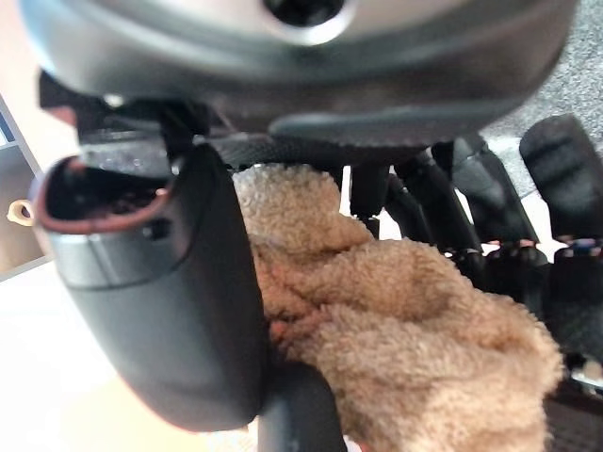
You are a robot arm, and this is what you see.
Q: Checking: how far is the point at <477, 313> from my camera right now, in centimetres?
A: 8.6 centimetres
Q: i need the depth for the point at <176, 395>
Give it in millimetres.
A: 71 millimetres
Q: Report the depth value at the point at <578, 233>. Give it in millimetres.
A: 111 millimetres
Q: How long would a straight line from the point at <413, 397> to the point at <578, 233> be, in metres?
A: 0.096 metres
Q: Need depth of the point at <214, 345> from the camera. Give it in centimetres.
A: 6.4 centimetres
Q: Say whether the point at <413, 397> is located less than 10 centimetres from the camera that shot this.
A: Yes
